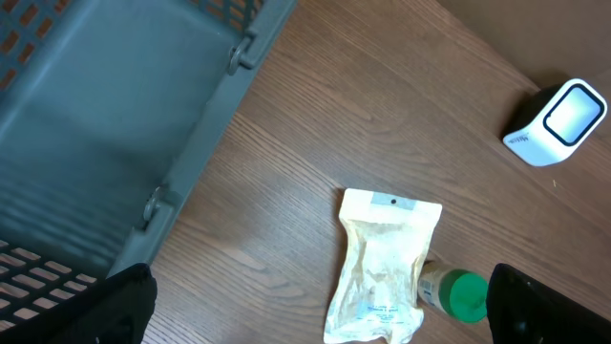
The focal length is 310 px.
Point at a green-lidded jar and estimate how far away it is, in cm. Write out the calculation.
Pixel: (452, 288)
Opposite edges: (446, 314), (462, 269)
Size in pixels = sqrt((462 - 446)^2 + (314 - 269)^2) = 48 px
Real size ≈ 6.4 cm
Depth = focal length * real size / size in pixels = 310 * 6.4 / 48 = 41.3 cm
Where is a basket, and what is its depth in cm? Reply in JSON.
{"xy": [128, 72], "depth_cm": 40.4}
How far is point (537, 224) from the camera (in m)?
0.548
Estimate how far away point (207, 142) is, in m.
0.164
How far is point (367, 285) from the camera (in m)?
0.444
